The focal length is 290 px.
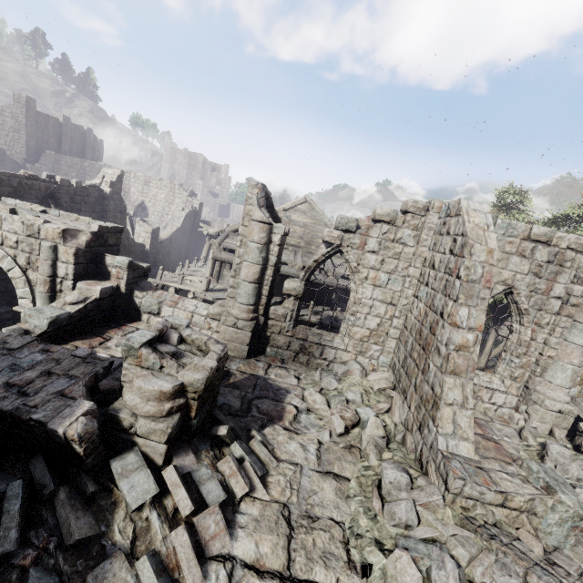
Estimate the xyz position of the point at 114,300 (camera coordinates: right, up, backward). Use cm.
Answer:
(-590, -29, -971)

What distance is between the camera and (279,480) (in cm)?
522

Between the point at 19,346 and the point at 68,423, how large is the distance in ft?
8.21

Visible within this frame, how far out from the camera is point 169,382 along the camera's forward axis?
174 inches

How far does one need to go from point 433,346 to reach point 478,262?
210cm

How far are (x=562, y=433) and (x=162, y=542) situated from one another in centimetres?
1072

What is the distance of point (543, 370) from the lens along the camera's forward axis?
29.6 ft

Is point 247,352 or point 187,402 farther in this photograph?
point 247,352

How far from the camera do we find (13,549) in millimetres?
3168

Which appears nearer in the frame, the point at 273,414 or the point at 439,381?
the point at 439,381

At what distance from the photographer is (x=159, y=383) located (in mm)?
4328

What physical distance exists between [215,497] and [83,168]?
128 ft

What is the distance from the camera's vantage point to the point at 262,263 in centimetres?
894

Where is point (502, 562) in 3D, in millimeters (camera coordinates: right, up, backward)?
(2993, -3846, -4137)

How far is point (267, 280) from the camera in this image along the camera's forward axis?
30.2 ft

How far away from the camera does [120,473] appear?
12.8ft

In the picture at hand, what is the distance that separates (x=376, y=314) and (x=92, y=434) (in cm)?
782

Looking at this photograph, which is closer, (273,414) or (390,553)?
(390,553)

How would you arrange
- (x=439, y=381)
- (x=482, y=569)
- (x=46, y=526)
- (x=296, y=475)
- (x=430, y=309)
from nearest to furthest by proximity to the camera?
(x=46, y=526)
(x=482, y=569)
(x=296, y=475)
(x=439, y=381)
(x=430, y=309)

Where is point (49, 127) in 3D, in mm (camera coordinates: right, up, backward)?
(-28728, 19422, -34625)

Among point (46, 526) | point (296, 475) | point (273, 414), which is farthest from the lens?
point (273, 414)

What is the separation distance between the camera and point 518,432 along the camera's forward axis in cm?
891

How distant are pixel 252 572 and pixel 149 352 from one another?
329 centimetres
